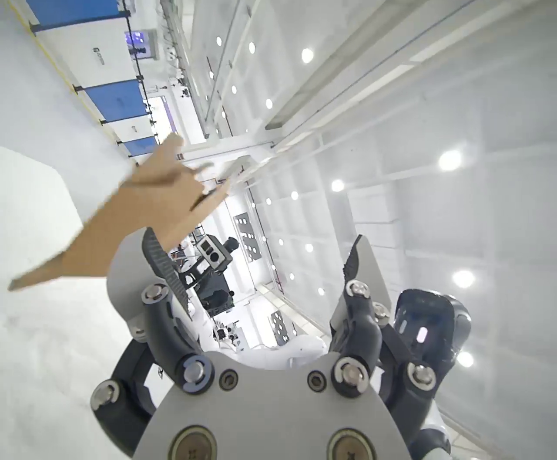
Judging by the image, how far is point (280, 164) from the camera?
6.577 meters

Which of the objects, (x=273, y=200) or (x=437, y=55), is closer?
(x=437, y=55)

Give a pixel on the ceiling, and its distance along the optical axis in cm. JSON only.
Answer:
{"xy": [435, 109], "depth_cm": 312.8}

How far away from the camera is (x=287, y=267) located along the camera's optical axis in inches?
307.62

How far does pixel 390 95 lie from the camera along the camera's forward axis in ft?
11.806

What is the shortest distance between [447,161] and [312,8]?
3.525 meters

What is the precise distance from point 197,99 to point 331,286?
696.5 cm

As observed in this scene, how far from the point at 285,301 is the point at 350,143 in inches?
231.96

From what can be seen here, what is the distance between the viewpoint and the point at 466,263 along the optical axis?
3.471 metres

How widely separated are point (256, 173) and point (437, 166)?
18.314 ft

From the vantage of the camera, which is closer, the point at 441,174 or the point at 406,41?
the point at 406,41

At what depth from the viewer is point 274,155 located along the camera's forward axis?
617.9 centimetres

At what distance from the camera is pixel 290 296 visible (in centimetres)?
816.7

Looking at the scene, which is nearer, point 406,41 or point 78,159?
point 78,159

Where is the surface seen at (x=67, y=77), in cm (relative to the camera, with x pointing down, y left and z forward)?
(-235.9, 304.2, 278.1)

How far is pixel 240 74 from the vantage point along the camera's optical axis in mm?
5590

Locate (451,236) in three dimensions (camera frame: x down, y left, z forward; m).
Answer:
(0.016, -3.215, 3.570)

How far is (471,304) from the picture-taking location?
355.1 cm
